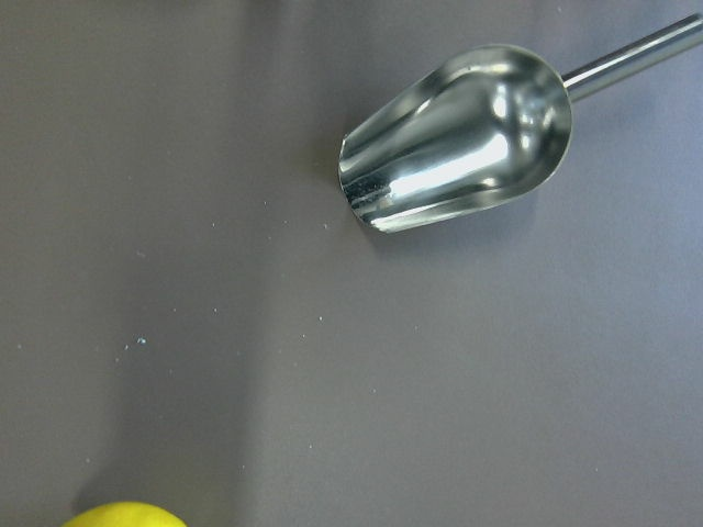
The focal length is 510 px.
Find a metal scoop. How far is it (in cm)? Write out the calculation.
Position in the image: (477, 132)
Edge pixels: (493, 45), (555, 169)
Span in the image = √((555 − 493)² + (169 − 45)²) = 139 px
Physical span ≈ 8.6 cm
Distance from the camera = focal length × physical span / span in the image = 510 × 8.6 / 139 = 31.6 cm
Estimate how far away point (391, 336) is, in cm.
34.8
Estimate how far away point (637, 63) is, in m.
0.306
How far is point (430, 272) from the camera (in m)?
0.350
